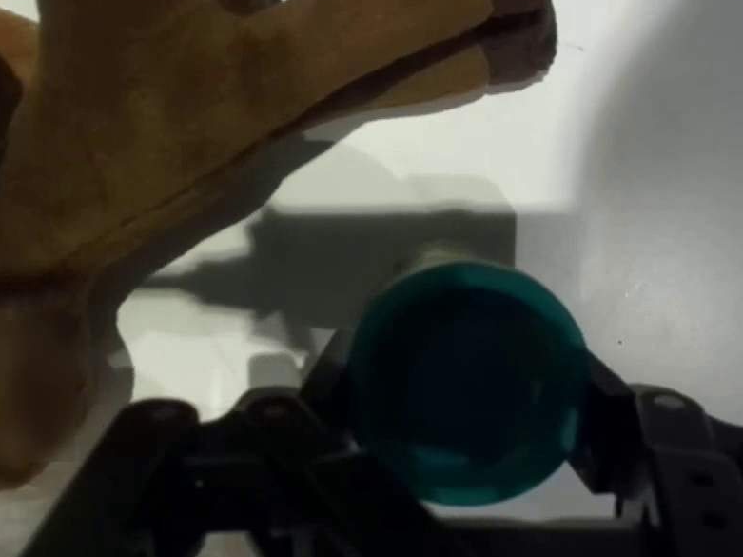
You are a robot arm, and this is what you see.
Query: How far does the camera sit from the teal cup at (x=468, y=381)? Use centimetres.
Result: Depth: 14.9 centimetres.
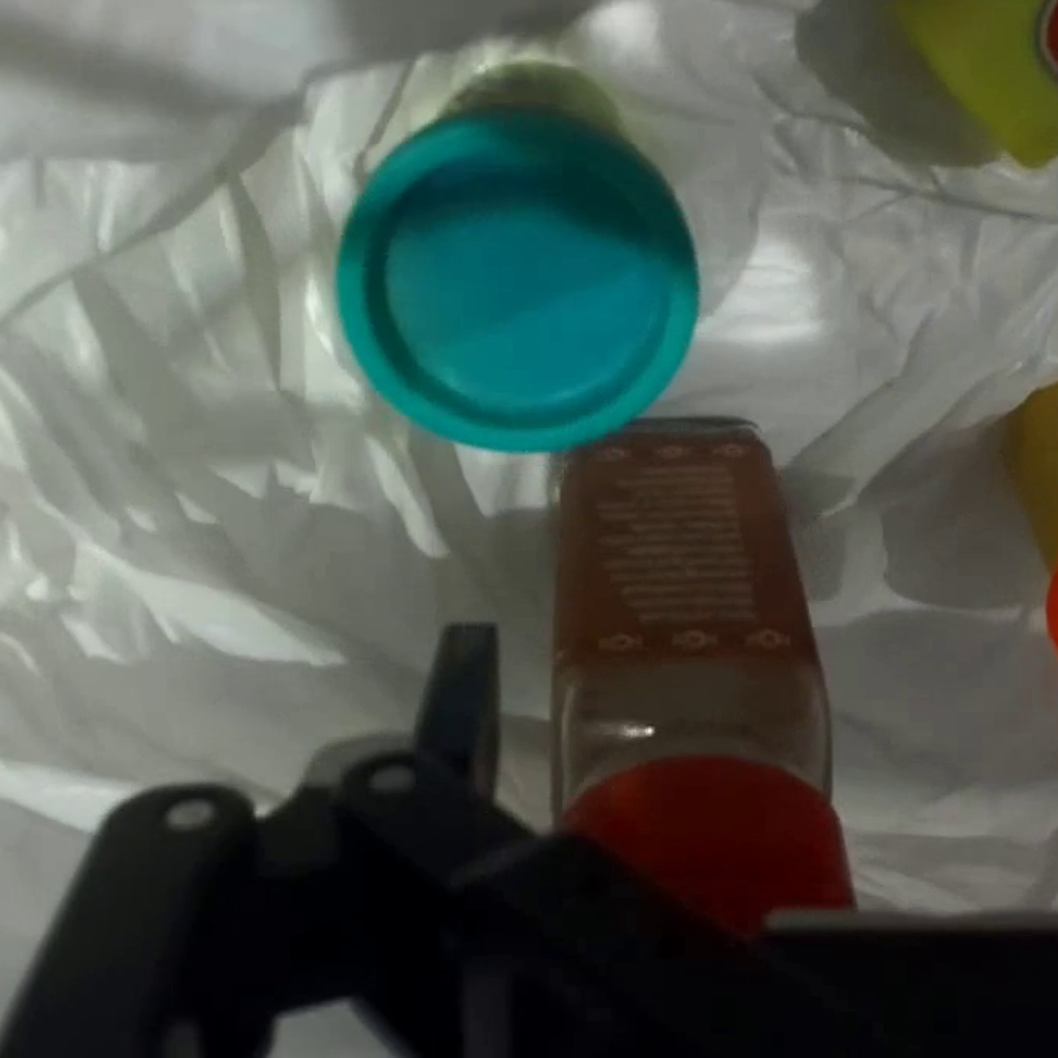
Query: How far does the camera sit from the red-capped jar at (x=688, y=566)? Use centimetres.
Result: Depth: 18.5 centimetres.
